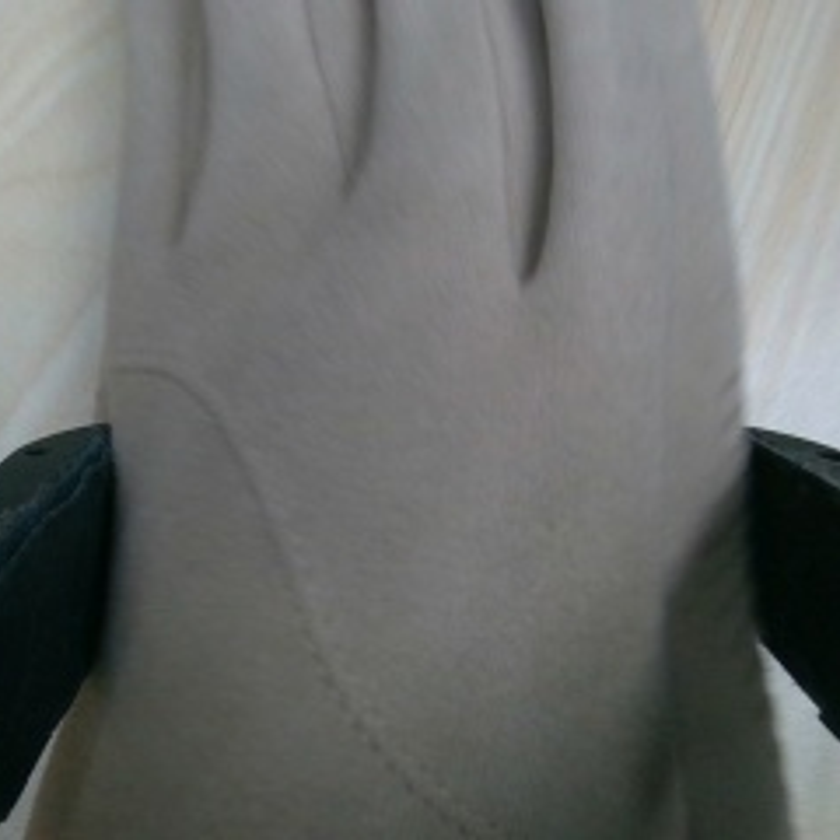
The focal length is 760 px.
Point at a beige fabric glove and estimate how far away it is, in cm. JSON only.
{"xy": [432, 635], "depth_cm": 8.4}
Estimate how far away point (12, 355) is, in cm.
11.8
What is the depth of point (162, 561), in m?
0.088
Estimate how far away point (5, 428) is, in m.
0.114
